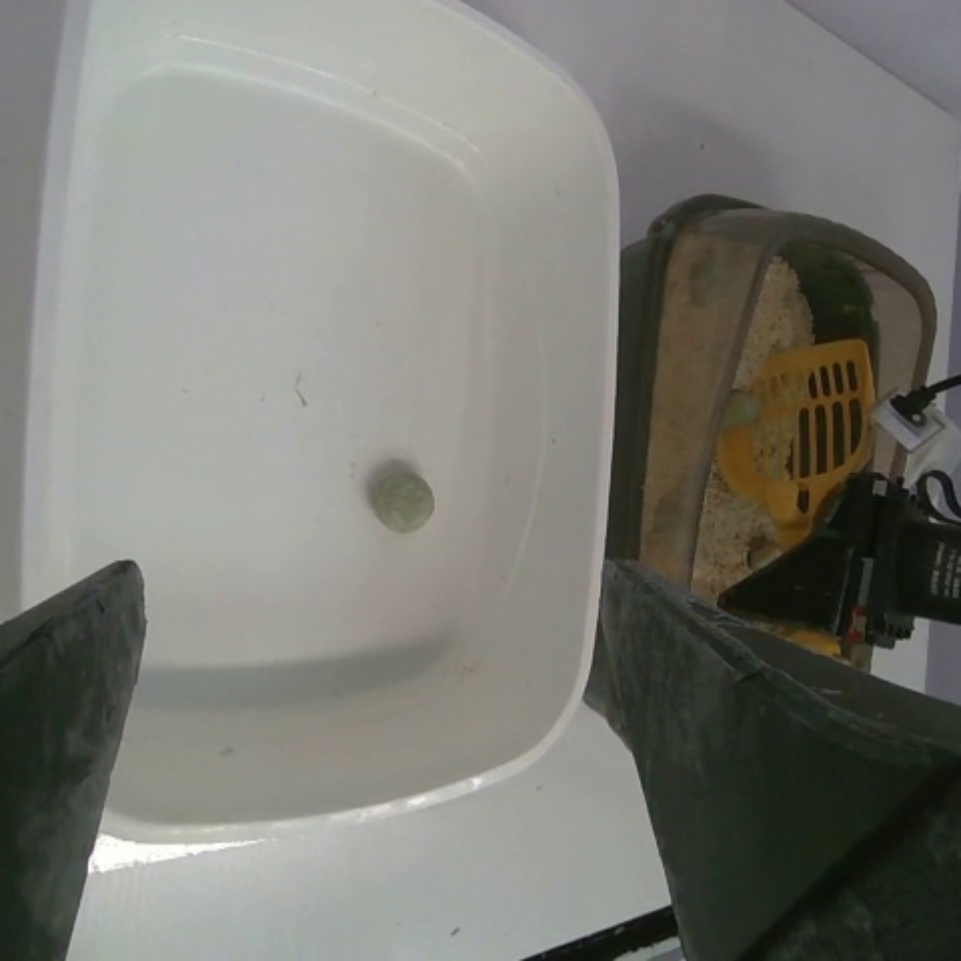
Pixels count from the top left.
Operator: how far forward must the claw go to be level with the litter box near (329, 255)
Tell me briefly.
Robot: Approximately 26.4 cm.
Operator: How far should you strafe to line up with the litter box near (329, 255)? Tell me briefly.
Robot: Should be 2.3 cm left.
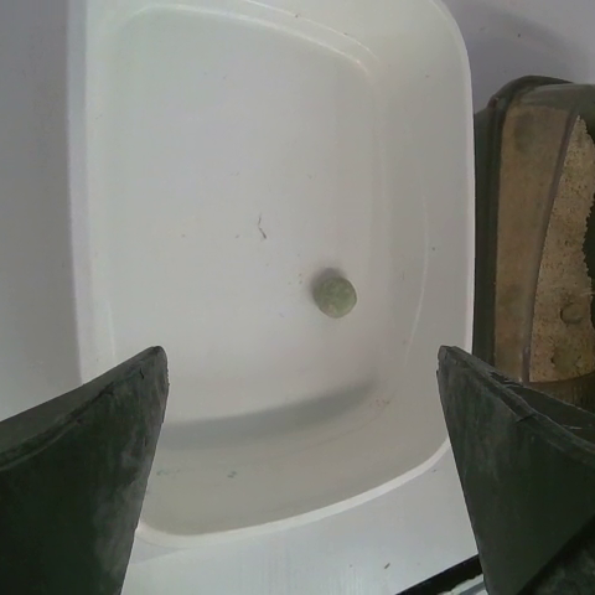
Operator: how far forward must the claw go to be level with the litter box near (275, 143)
Tell me briefly.
Robot: Approximately 23.9 cm.
Operator: How far should you strafe to line up with the litter box near (275, 143)? Tell me briefly.
Robot: Should be 2.1 cm left.
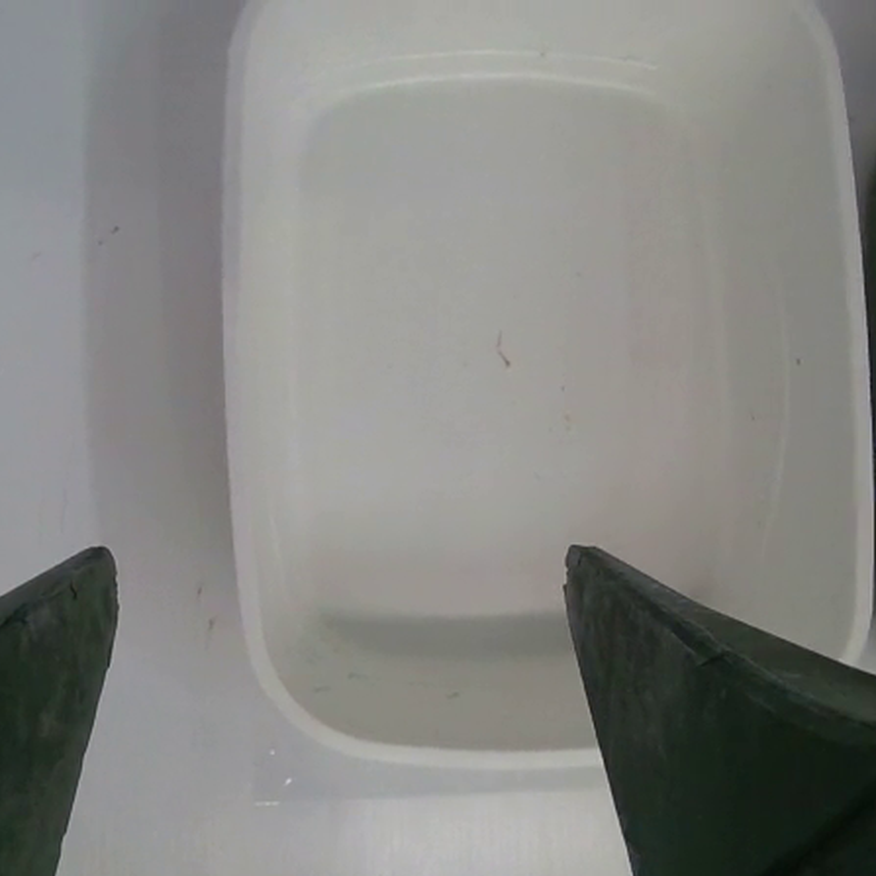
Operator: how far forward must the claw go to be level with the white tub near (543, 283)
Tell me briefly.
Robot: Approximately 25.3 cm.
Operator: How far should you strafe to line up with the white tub near (543, 283)? Tell me briefly.
Robot: Should be 10.6 cm right.
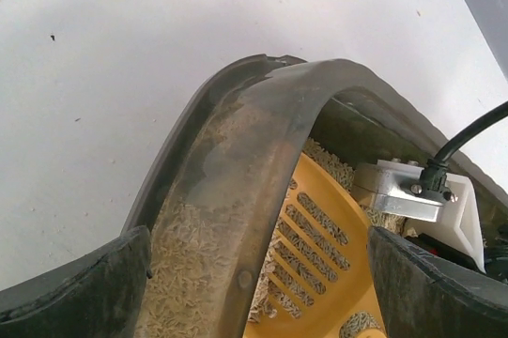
Operator: how far forward must the claw go to be level with the slotted orange plastic scoop near (322, 278)
Tell me briefly.
Robot: Approximately 1.7 cm.
Operator: How far should you strafe to line up with the slotted orange plastic scoop near (322, 278)? Tell me briefly.
Robot: Should be 3.7 cm right.
